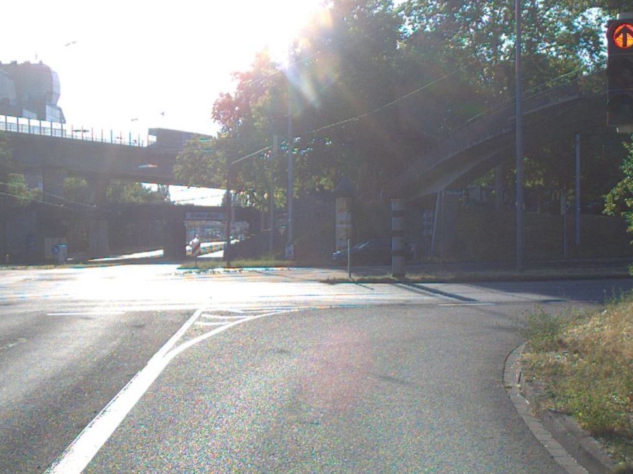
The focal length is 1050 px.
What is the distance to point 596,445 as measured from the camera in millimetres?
7470

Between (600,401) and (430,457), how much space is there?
59.2 inches

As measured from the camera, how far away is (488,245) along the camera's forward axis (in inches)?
2930

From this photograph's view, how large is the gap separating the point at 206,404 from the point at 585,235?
70074 mm

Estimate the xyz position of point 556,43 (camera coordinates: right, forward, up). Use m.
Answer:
(17.65, 77.75, 13.59)

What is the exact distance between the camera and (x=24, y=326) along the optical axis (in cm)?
1767

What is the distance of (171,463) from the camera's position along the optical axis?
715 centimetres

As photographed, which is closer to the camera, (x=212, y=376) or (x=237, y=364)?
(x=212, y=376)

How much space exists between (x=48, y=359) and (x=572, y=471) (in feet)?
26.0

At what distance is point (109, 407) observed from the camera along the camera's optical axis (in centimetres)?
938

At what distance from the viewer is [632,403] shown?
8.86 m

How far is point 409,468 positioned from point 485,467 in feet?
1.74

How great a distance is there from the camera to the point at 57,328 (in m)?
17.6

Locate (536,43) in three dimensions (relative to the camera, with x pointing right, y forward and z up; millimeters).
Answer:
(15416, 74245, 12950)

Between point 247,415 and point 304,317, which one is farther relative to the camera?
point 304,317

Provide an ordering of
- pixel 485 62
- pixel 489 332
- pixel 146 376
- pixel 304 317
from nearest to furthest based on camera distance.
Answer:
pixel 146 376 < pixel 489 332 < pixel 304 317 < pixel 485 62

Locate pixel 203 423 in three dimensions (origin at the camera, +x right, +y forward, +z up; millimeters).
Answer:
(-944, 8719, -1478)

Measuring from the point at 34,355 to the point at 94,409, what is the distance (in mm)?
4372

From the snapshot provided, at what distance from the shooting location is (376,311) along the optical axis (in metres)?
21.3

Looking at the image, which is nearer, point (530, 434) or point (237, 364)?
point (530, 434)

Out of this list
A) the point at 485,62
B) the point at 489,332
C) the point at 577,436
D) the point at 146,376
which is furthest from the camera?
the point at 485,62

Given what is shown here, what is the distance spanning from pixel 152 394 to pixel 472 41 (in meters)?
67.4

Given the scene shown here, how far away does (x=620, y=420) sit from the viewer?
7.92 metres
